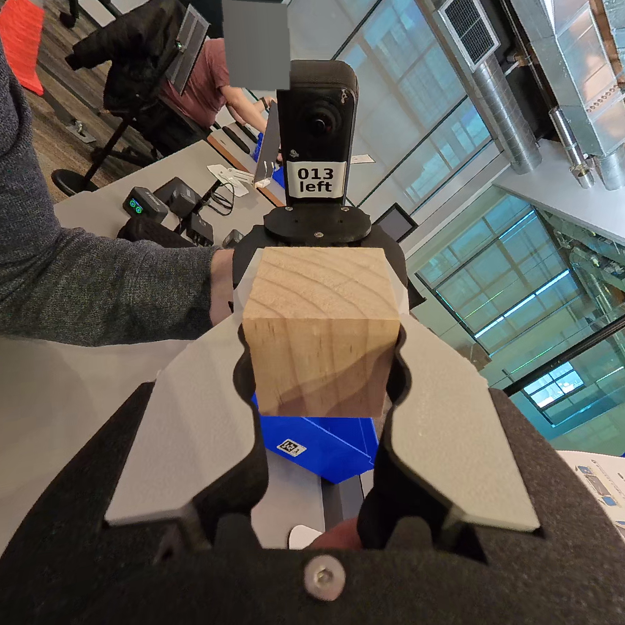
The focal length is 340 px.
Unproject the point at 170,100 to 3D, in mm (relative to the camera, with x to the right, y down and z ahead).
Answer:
(-728, -1076, 1902)

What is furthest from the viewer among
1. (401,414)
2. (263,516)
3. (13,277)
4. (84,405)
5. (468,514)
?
(263,516)

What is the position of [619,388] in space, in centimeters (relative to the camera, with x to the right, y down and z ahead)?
(404.2, 102.1, 427.4)

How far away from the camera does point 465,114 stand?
4.919 m

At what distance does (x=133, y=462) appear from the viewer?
6.7 cm

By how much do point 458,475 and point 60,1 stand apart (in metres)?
5.097

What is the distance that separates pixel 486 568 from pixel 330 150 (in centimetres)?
22.3

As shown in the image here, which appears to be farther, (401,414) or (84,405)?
(84,405)

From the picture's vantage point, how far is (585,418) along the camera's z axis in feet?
14.852

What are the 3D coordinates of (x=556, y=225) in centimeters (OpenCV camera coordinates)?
(340.9, -116.5, 477.4)

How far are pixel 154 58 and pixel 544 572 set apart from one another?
8.004ft

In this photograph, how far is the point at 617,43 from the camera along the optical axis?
7.804 ft

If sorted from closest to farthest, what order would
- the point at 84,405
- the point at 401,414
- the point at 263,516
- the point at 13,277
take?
1. the point at 401,414
2. the point at 13,277
3. the point at 84,405
4. the point at 263,516

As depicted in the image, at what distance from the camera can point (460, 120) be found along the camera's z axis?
4953 millimetres

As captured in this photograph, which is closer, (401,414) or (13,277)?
(401,414)

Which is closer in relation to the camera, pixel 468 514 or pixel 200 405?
pixel 468 514

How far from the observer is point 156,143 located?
2.097 metres

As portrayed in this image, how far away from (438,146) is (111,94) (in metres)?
4.429

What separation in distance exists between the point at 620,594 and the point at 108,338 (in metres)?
0.384

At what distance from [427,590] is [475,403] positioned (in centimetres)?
4.8

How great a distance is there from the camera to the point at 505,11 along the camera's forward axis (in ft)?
12.110

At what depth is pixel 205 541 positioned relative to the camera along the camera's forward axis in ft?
0.207

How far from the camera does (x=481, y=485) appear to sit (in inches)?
2.45
